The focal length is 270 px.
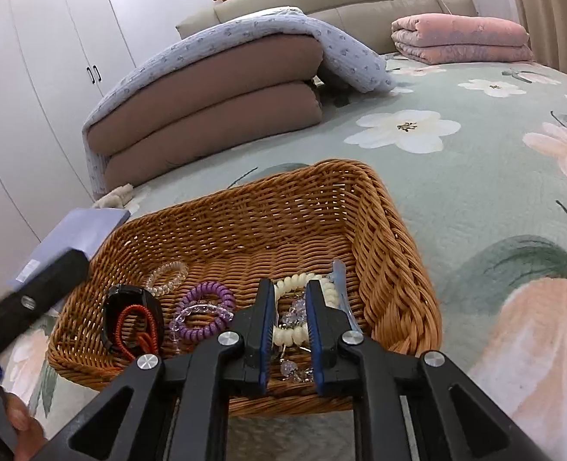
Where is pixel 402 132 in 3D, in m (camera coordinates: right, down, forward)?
(0.188, -0.154, 0.371)

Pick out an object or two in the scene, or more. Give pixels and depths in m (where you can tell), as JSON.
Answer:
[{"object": "cream bracelet", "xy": [297, 308]}, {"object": "black watch", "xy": [127, 300], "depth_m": 0.191}, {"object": "flowered bedspread", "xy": [485, 200], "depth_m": 0.205}, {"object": "wicker basket", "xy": [399, 235], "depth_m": 0.135}]

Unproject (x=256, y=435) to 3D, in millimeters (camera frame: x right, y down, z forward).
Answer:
(-17, 127, 129)

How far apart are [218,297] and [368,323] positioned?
11.2 cm

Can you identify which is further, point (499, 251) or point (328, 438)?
point (499, 251)

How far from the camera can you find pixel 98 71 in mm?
1186

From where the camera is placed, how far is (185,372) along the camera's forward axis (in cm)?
6.8

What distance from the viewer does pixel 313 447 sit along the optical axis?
4.49 inches

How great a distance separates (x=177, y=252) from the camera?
27.0 centimetres

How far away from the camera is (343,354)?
7.5cm

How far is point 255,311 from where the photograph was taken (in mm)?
95

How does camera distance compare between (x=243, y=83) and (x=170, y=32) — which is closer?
(x=243, y=83)

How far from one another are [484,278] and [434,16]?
1.124m

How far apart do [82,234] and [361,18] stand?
1.604 m

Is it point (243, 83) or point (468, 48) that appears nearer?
point (243, 83)

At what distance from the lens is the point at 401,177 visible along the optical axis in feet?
0.922

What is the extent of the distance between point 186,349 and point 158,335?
0.023 m

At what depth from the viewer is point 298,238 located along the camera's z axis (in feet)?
0.791
